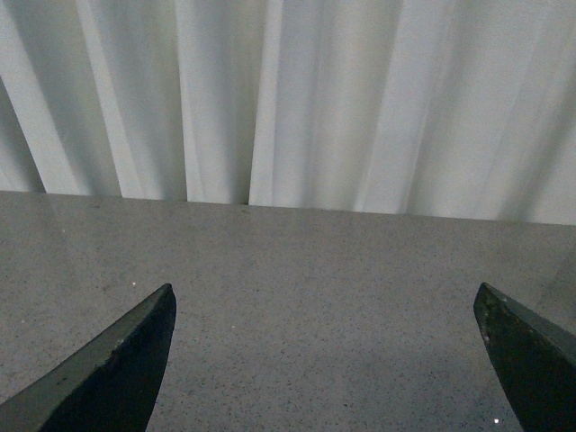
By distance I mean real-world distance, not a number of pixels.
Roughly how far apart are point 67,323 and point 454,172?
0.65 m

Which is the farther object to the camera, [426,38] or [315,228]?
[315,228]

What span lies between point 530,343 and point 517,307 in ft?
0.03

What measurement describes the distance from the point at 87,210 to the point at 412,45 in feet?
2.11

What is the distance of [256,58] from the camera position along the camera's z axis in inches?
23.08

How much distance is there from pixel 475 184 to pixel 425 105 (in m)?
0.18

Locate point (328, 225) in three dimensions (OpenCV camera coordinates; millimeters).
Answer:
(76, 8, 659)

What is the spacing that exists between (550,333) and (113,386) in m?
0.09

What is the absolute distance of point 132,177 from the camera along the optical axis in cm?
69.2

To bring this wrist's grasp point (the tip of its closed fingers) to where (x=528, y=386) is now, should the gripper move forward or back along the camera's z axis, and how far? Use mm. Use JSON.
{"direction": "back", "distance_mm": 21}

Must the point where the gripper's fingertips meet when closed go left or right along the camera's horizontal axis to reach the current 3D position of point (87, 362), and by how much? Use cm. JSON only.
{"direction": "left", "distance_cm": 4.7}

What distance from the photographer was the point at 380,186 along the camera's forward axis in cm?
67.4

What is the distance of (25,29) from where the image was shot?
550 millimetres

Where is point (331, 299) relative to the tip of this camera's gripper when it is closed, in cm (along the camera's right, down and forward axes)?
(5.2, 8.6, 39.1)

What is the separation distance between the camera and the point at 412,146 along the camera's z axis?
0.62 meters

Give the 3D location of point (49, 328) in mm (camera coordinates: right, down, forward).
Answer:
(-293, 132, 439)

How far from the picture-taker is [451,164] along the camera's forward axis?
0.64 m

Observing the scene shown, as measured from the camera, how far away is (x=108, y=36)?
53.7cm

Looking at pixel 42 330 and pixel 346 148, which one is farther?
pixel 346 148

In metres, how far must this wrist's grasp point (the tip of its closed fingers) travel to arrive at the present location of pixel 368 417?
0.31

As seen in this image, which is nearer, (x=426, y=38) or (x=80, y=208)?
(x=426, y=38)

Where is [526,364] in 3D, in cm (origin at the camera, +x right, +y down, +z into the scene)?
(5.4, 3.3, 8.1)

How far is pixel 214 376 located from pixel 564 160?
0.66 m

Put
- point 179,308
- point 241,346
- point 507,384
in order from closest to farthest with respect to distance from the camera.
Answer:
1. point 507,384
2. point 241,346
3. point 179,308

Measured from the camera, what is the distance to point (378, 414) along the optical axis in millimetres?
353

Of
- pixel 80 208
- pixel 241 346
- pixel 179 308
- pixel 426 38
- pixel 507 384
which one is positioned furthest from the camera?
pixel 80 208

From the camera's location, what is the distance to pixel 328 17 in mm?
535
